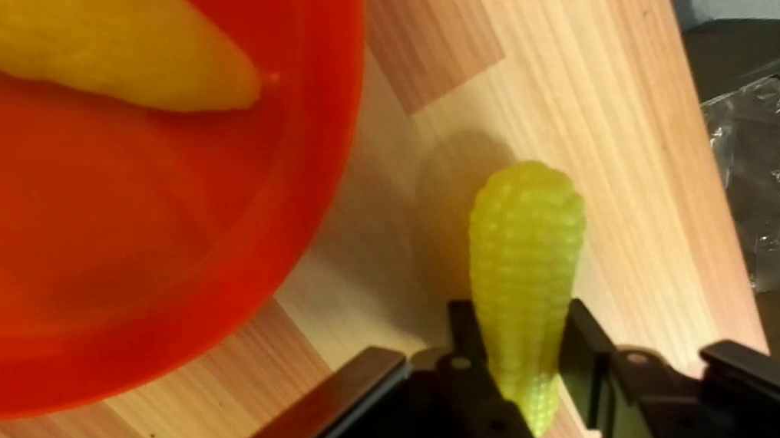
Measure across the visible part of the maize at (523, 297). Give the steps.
True size: about 2.6 cm
Edges: (470, 289), (569, 305)
Size in the image = sqrt((569 - 470)^2 + (305 - 289)^2) = 100 px
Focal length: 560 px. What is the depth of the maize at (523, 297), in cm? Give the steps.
Distance = focal length * true size / size in the image = 560 * 2.6 / 100 = 14.6 cm
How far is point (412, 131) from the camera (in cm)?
15.3
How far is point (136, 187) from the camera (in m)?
0.140
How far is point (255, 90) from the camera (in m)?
0.132
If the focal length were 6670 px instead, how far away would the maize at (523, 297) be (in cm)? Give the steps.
Distance = focal length * true size / size in the image = 6670 * 2.6 / 100 = 173.4 cm
